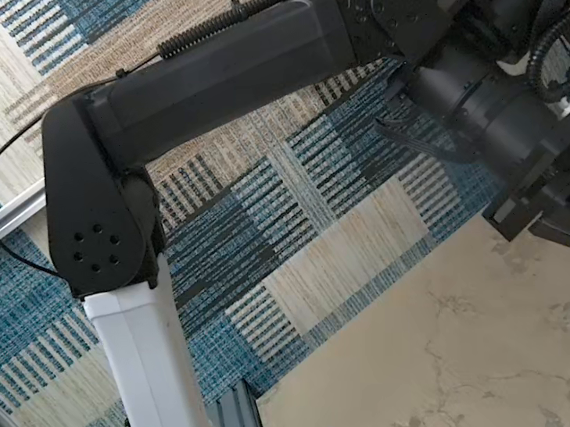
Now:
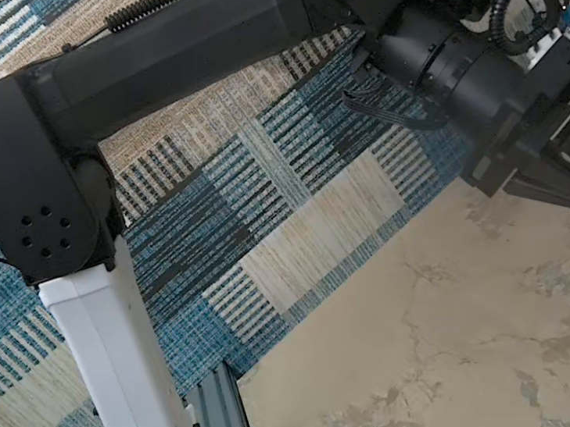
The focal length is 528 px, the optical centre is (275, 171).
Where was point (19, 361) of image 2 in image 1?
[45, 367]
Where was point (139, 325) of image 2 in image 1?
[175, 343]
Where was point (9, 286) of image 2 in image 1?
[40, 294]
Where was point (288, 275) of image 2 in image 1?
[311, 297]
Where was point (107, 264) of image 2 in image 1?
[150, 281]
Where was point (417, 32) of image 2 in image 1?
[453, 67]
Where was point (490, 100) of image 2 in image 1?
[521, 144]
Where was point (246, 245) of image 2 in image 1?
[270, 265]
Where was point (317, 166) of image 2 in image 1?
[344, 190]
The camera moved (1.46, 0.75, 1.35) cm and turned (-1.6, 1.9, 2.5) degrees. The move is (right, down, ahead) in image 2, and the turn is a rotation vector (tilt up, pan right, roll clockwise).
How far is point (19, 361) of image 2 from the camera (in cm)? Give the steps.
In image 1: (45, 367)
Lens distortion: small, but non-square pixels can throw off triangulation
Depth by eye ≈ 71.3 cm
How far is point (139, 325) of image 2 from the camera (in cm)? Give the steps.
In image 1: (175, 343)
Lens distortion: small, but non-square pixels can throw off triangulation
Depth by eye ≈ 37.6 cm
